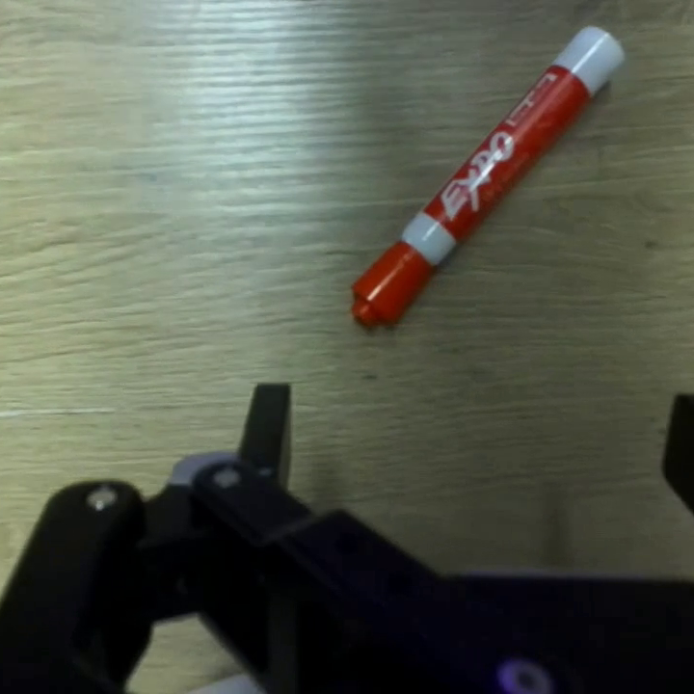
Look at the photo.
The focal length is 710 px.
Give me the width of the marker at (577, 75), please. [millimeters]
17 millimeters.

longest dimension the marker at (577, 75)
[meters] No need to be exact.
0.12 meters.

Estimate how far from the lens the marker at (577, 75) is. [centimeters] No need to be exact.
22 centimeters.

